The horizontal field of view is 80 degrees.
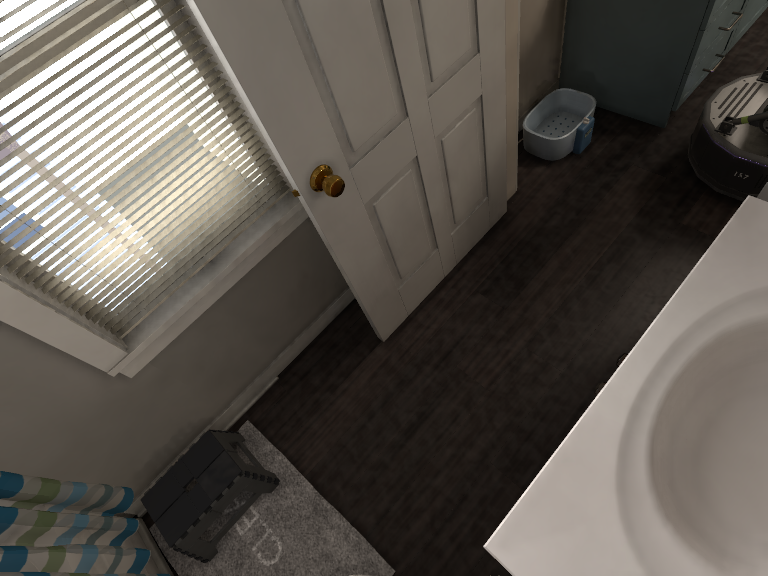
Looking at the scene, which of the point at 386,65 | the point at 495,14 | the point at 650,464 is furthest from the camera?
the point at 495,14

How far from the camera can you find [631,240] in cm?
183.3

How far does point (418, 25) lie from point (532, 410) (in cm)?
124.4

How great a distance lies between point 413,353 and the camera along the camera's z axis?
1799mm

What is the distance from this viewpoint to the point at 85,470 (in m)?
1.44

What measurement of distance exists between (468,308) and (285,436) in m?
0.87

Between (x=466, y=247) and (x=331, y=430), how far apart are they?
36.29 inches

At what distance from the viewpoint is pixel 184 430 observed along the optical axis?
1.67 meters

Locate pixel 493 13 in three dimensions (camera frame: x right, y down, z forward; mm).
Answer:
(307, -769, 1276)

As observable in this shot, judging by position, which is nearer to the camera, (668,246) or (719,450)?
(719,450)

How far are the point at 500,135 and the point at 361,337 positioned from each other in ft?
3.11

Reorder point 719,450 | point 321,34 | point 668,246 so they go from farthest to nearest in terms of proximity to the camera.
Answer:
point 668,246, point 321,34, point 719,450

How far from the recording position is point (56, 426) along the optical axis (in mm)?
1279

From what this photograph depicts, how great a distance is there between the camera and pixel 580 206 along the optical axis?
1974 mm

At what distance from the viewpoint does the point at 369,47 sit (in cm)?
103.5

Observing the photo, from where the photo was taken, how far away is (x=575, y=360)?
1.64 m

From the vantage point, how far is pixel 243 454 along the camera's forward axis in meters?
1.74

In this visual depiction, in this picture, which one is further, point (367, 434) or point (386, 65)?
point (367, 434)

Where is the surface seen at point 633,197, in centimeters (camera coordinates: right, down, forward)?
(106.0, -38.5, 193.5)

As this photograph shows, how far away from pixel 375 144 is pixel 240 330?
2.687 ft

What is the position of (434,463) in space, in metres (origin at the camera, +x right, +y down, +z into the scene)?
(0.174, 0.604, 1.569)

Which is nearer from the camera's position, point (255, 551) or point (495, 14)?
point (495, 14)

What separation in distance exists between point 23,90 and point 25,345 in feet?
25.39
